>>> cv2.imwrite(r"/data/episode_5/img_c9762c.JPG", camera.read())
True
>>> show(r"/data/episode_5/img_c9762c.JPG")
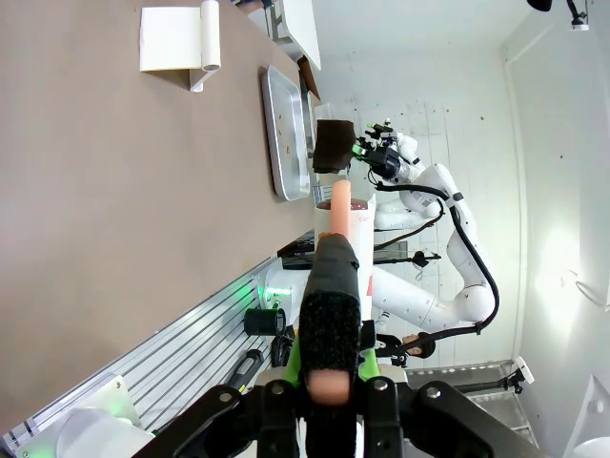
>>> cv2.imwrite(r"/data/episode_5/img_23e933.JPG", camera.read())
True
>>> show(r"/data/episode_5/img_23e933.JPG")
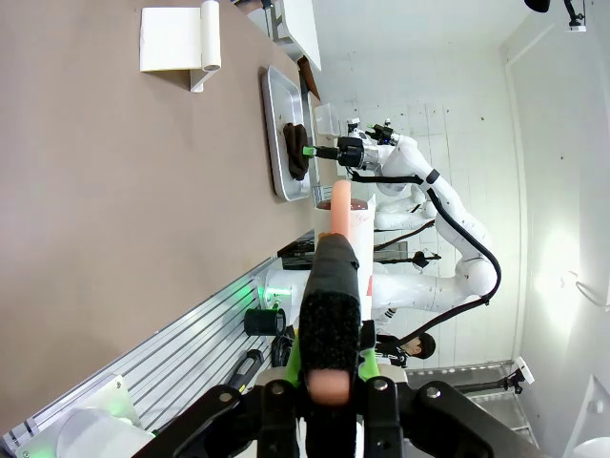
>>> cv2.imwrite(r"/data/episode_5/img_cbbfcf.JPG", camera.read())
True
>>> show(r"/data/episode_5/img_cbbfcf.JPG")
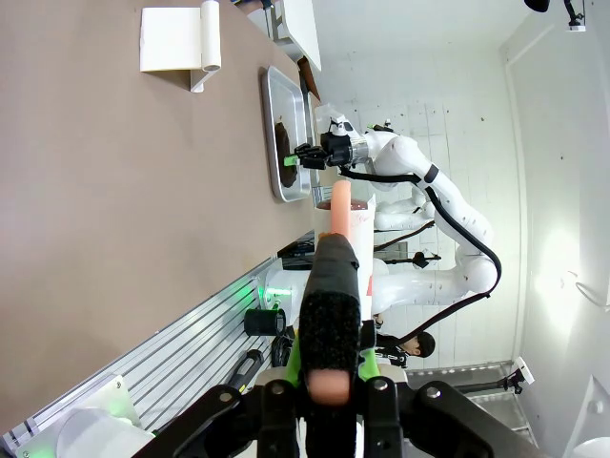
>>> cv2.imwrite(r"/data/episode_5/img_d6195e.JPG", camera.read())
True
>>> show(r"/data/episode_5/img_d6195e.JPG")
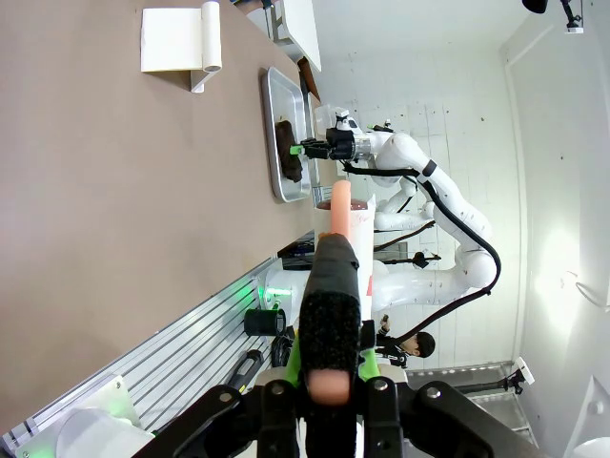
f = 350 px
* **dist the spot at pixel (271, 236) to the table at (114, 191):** 0.5 metres
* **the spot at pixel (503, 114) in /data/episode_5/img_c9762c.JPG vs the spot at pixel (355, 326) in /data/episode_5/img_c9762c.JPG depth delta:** 3.3 metres
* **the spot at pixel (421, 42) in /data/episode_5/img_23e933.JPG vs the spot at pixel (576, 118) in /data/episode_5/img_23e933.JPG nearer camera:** the spot at pixel (576, 118) in /data/episode_5/img_23e933.JPG
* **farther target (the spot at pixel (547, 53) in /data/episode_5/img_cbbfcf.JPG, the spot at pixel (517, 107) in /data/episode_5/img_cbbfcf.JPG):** the spot at pixel (517, 107) in /data/episode_5/img_cbbfcf.JPG
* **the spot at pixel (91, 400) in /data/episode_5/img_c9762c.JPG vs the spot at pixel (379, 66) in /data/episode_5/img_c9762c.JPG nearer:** the spot at pixel (91, 400) in /data/episode_5/img_c9762c.JPG
